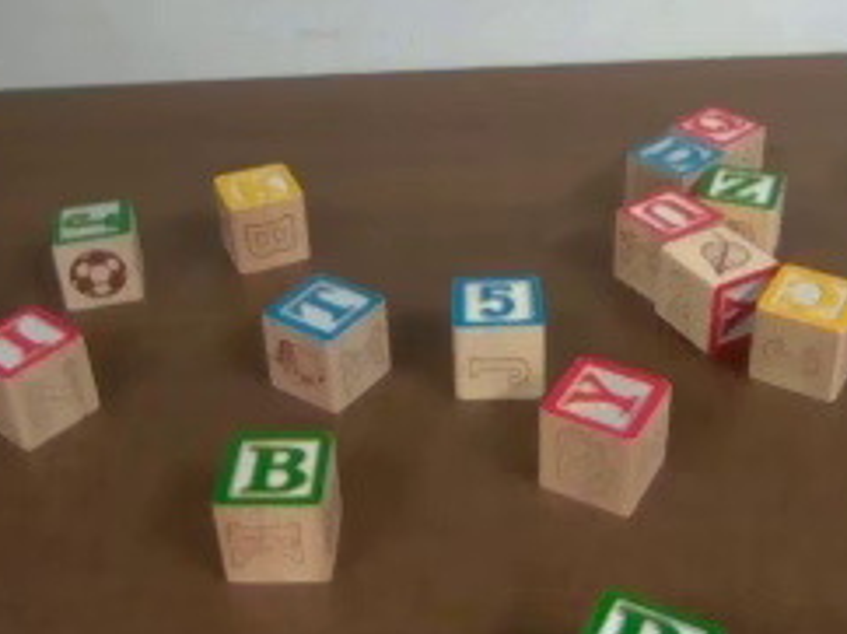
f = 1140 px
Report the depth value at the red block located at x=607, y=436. 12.7 in
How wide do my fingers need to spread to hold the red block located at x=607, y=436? 1.5 in
